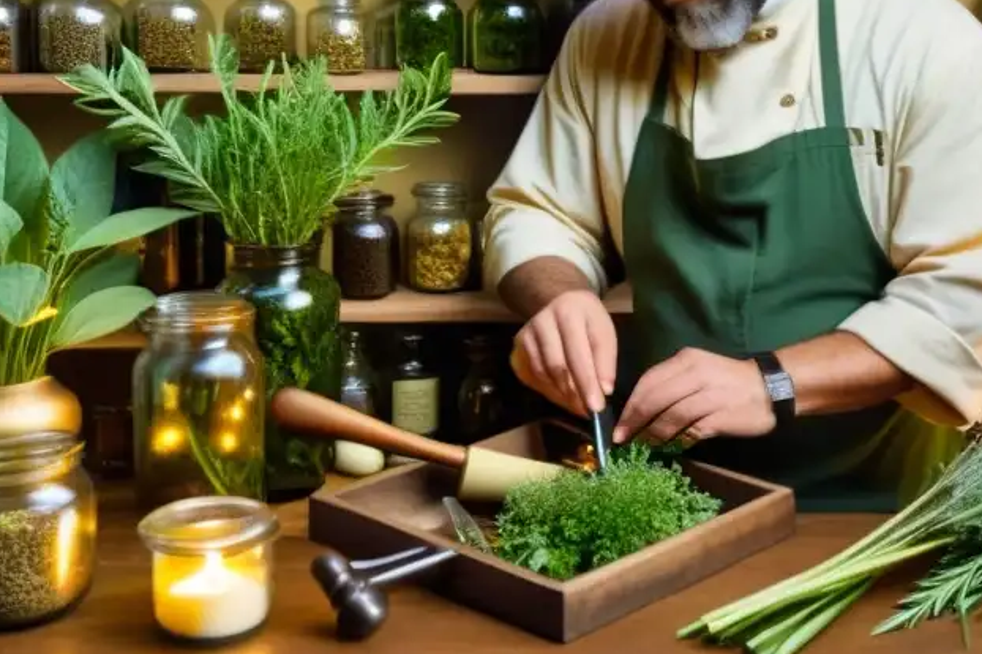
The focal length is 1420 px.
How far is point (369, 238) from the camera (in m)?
2.299
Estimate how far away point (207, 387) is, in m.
1.417
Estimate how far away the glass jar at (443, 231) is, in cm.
233.8
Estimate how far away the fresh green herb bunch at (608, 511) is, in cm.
123.8
